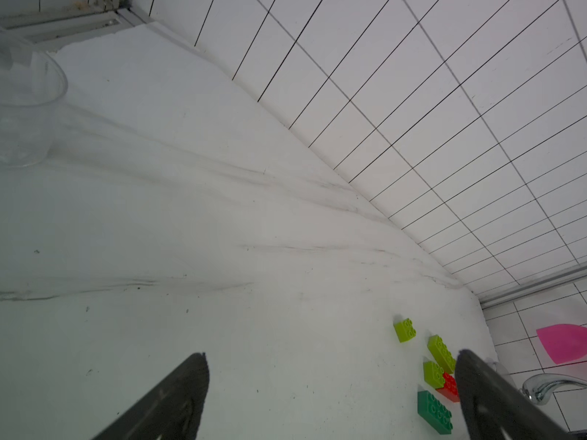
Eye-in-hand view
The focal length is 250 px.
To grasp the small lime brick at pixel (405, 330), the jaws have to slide right.
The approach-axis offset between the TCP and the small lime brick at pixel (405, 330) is 25.9 cm.
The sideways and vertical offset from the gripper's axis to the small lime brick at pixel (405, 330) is 14.6 cm right and 28.8 cm down.
